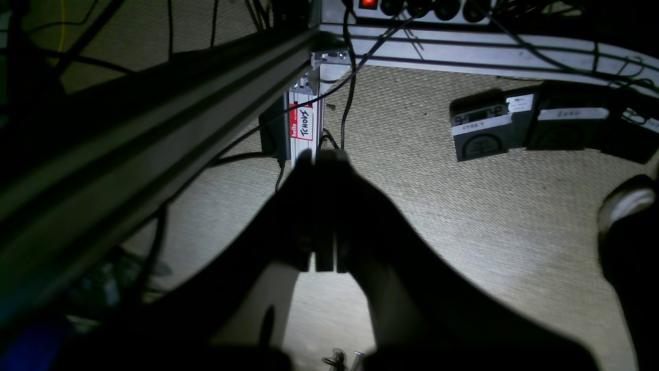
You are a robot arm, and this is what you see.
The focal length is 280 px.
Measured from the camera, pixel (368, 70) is 544 mm away.
